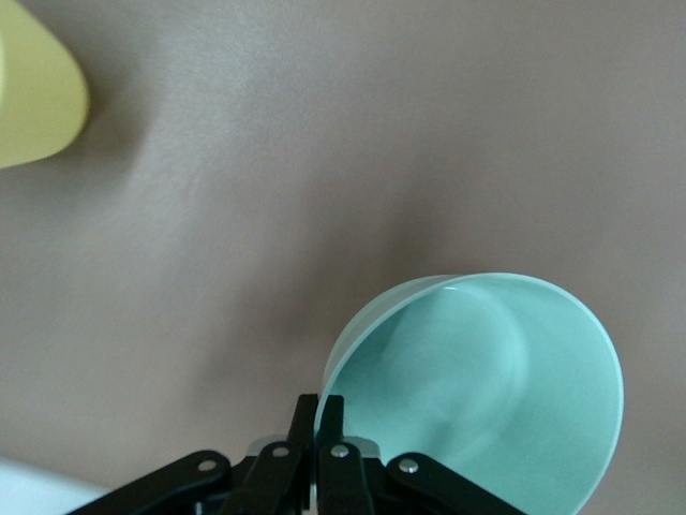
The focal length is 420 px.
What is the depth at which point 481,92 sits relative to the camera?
193 millimetres

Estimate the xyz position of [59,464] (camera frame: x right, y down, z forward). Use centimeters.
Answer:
(-14.4, 10.2, 20.7)

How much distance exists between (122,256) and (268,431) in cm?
11.6

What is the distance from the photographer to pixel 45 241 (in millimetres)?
181

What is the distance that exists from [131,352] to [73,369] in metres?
0.03

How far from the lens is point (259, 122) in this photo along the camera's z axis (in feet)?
0.60

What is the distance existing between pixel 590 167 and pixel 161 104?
0.21m

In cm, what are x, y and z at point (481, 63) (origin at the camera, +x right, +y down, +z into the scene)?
(6.2, -9.1, 19.0)

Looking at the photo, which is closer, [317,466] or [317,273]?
[317,466]

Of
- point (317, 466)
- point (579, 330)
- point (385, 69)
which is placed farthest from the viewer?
point (385, 69)

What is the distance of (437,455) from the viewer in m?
0.20

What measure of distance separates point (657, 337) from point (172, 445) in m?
0.28

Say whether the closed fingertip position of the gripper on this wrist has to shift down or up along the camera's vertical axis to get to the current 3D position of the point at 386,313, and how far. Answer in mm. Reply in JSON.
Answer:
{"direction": "up", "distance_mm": 45}

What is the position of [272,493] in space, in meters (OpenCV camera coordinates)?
(-0.017, 0.052, 0.093)

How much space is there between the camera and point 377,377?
199 mm

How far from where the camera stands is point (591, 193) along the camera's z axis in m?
0.21

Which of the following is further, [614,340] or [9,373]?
[614,340]

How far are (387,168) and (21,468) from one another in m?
0.23

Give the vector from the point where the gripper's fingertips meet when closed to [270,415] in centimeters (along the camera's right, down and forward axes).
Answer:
(-3.0, 1.9, 5.5)

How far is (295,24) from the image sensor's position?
0.17 meters

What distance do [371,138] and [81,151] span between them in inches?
4.92

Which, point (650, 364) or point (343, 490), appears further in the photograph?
point (650, 364)

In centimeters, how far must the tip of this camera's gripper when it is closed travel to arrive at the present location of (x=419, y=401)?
6.1

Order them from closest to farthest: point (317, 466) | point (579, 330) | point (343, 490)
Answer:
point (343, 490) → point (317, 466) → point (579, 330)

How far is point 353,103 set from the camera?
0.19 meters

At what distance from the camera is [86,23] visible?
0.16m

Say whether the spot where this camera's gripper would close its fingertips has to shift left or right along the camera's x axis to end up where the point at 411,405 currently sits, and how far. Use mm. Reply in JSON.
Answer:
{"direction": "right", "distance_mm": 42}
